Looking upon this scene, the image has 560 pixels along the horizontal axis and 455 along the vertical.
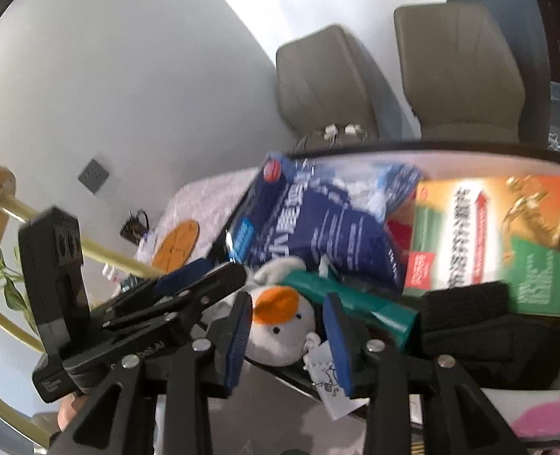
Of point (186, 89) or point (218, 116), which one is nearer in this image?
point (186, 89)

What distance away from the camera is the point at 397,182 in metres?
0.170

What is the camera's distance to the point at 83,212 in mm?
572

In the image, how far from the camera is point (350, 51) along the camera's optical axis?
75.3 centimetres

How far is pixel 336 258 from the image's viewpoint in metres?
0.170

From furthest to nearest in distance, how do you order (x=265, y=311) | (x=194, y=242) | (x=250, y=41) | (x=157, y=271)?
(x=250, y=41) > (x=194, y=242) > (x=157, y=271) > (x=265, y=311)

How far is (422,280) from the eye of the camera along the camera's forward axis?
0.455ft

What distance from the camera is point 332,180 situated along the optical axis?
0.208 metres

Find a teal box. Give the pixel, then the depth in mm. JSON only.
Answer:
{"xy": [349, 300], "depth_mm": 137}

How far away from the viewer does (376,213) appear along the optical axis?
0.164 meters

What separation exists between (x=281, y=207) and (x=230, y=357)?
0.167 m

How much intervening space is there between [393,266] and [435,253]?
3.1 cm

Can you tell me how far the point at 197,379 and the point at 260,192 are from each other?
19.7 cm

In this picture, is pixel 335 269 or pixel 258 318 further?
pixel 335 269

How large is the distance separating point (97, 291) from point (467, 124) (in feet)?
4.627

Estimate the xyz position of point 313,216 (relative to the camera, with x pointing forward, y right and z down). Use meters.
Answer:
(0.194, 0.027, -0.009)

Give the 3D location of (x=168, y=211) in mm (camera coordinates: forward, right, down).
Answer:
(750, -375, -56)

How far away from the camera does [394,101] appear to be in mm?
919
